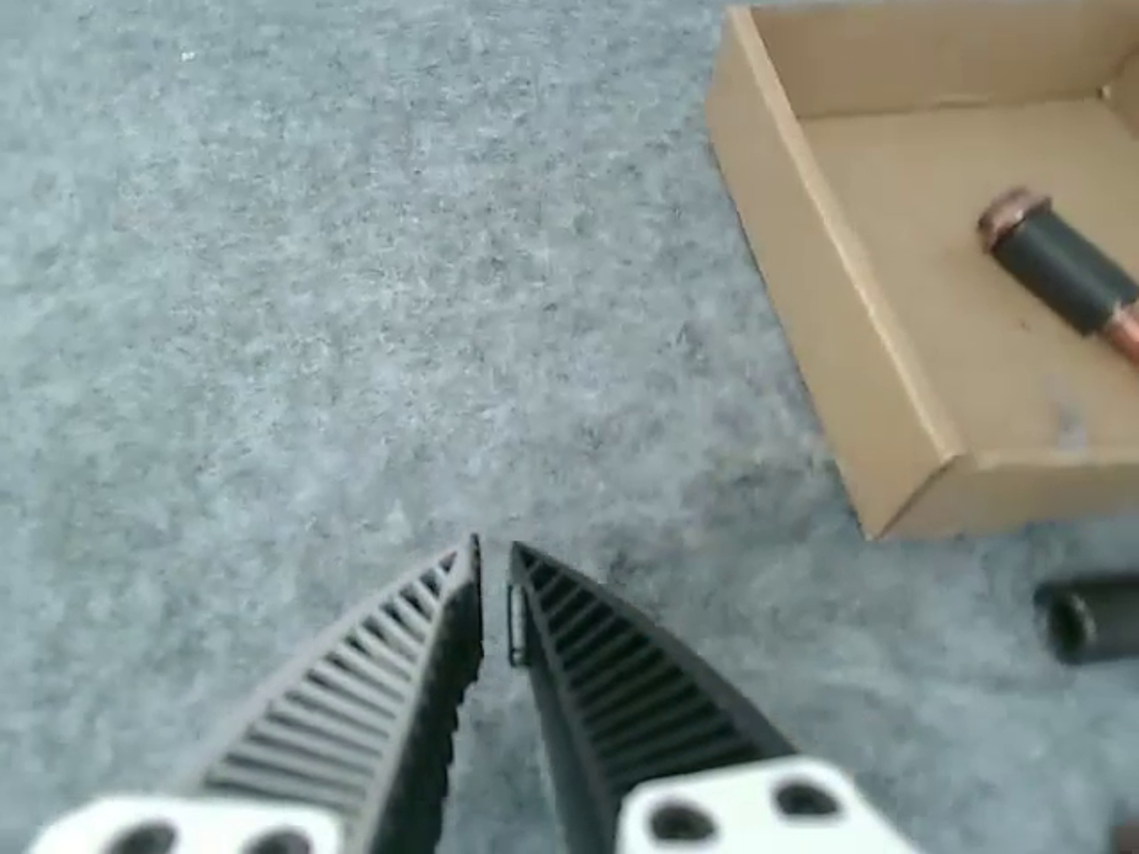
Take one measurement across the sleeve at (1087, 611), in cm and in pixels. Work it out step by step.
Actual span ≈ 1.7 cm
Opposite edges: (1085, 575), (1091, 662)
Span in the image = √((1091 - 1085)² + (662 - 575)²) = 87 px
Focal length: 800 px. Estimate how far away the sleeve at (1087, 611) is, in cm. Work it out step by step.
Distance from the camera = focal length · actual span / span in the image = 800 · 1.7 / 87 = 15.6 cm
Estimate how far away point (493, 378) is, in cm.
18.7
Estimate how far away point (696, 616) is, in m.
0.163
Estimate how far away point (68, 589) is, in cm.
16.2
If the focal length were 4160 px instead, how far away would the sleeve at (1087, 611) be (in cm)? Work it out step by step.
Distance from the camera = focal length · actual span / span in the image = 4160 · 1.7 / 87 = 81.3 cm
